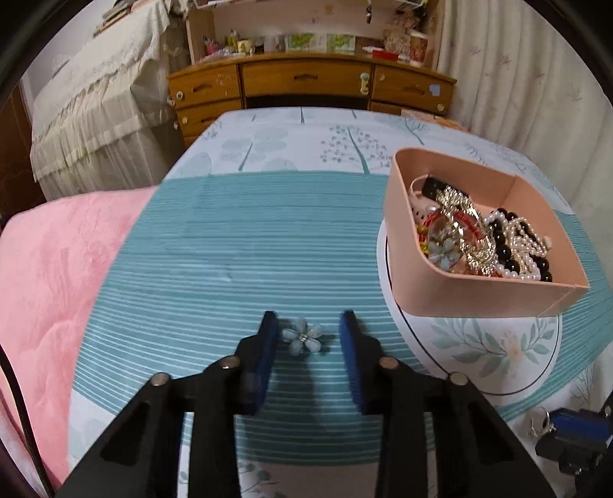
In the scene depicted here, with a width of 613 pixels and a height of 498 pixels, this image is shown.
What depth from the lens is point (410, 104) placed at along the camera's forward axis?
70.8 cm

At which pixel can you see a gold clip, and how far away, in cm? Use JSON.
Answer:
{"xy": [482, 259], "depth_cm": 12.7}

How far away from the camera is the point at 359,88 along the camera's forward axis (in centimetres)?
69.4

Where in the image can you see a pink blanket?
(50, 268)

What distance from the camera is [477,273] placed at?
12.1 cm

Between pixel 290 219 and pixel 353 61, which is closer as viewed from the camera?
pixel 290 219

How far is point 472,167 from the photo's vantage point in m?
0.161

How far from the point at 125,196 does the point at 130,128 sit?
0.642 meters

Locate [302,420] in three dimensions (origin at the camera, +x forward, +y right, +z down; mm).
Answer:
(98, -1, 80)

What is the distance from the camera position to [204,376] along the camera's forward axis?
67mm

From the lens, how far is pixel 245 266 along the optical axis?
15.3cm

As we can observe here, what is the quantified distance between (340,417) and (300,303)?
0.069 meters

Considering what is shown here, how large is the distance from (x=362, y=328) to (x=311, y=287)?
0.040 m

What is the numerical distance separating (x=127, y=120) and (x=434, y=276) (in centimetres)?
121.5

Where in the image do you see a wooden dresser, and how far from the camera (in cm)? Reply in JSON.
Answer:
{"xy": [307, 79], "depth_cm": 68.8}

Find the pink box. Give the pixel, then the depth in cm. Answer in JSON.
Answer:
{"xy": [422, 268], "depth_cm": 10.0}

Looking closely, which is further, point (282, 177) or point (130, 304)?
point (282, 177)

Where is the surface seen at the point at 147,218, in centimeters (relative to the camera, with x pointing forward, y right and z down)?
(18.8, -15.2, -4.0)

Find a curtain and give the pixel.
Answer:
(517, 76)

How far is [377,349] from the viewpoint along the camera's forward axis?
0.278 ft

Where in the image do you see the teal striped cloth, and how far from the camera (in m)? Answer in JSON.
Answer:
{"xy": [248, 246], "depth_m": 0.163}

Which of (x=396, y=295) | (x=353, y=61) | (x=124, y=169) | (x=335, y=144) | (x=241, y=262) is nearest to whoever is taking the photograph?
(x=396, y=295)

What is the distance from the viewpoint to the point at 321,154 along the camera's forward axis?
9.30 inches
